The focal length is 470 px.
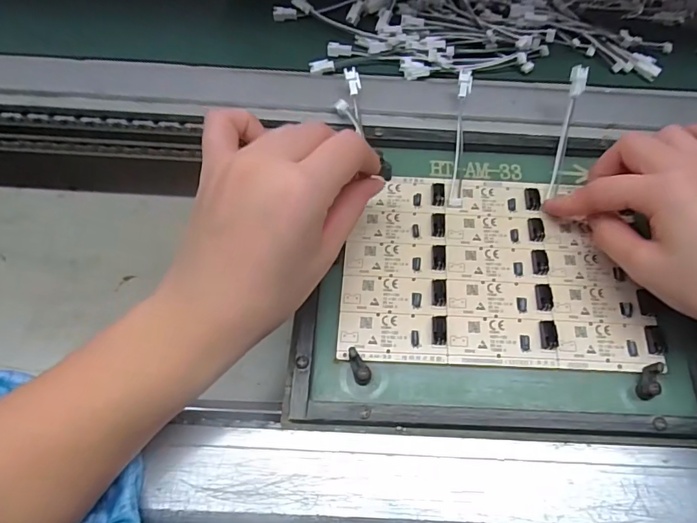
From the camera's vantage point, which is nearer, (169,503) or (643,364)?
(169,503)

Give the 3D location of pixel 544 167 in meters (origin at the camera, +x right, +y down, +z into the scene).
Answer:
(0.138, -0.066, 0.315)

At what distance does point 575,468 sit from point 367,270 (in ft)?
0.526

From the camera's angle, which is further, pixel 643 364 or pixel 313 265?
pixel 643 364

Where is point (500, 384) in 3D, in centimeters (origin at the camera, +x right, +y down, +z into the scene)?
(8.8, 7.1, 26.2)

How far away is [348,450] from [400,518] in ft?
0.135

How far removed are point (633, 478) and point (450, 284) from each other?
5.56 inches

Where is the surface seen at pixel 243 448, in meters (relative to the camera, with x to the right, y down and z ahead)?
(-0.053, 0.097, 0.246)

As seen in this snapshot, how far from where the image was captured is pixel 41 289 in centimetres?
42.0

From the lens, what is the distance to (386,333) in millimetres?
277

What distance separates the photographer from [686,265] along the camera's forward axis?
22.1cm

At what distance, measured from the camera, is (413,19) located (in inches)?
14.61

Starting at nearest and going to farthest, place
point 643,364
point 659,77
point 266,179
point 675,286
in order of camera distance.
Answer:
point 266,179 < point 675,286 < point 643,364 < point 659,77

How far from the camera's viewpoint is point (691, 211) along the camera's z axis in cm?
21.6

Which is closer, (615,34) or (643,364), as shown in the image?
(643,364)

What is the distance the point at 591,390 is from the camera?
25.6 centimetres

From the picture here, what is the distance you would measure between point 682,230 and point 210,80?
1.802 feet

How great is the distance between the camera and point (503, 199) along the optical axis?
31.2 centimetres

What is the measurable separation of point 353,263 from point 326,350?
0.058 metres

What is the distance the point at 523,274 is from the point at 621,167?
0.086m

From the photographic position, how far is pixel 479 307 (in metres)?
0.280

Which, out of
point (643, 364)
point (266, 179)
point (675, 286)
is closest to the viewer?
point (266, 179)

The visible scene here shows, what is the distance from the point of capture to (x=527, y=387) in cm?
26.0
